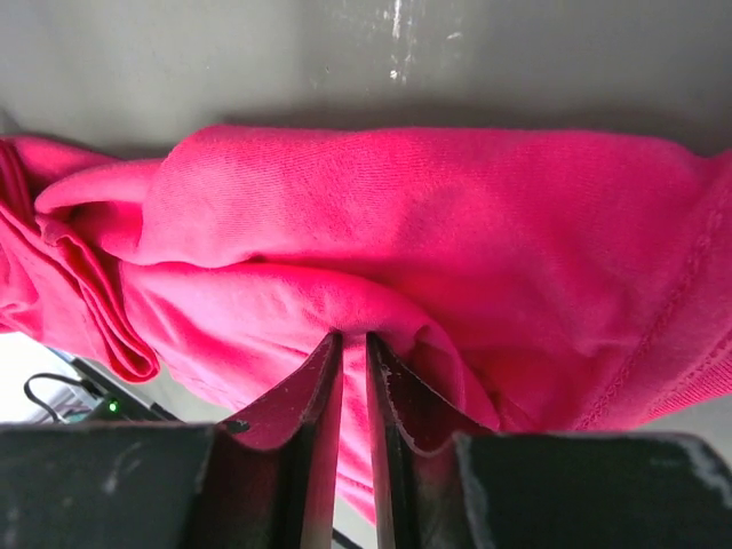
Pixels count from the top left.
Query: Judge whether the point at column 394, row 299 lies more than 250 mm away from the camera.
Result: no
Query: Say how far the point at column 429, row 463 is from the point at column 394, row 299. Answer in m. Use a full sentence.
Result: The point at column 394, row 299 lies at a distance from the point at column 429, row 463 of about 0.078 m.
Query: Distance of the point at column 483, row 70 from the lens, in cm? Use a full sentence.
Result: Relative to the camera, the point at column 483, row 70 sits at a depth of 7.9 cm.
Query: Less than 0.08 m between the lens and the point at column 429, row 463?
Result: yes
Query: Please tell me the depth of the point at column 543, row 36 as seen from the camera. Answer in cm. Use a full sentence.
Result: The range from the camera to the point at column 543, row 36 is 7.1 cm.
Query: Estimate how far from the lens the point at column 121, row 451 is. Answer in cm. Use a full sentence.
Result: Seen from the camera, the point at column 121, row 451 lies at a depth of 3.2 cm.
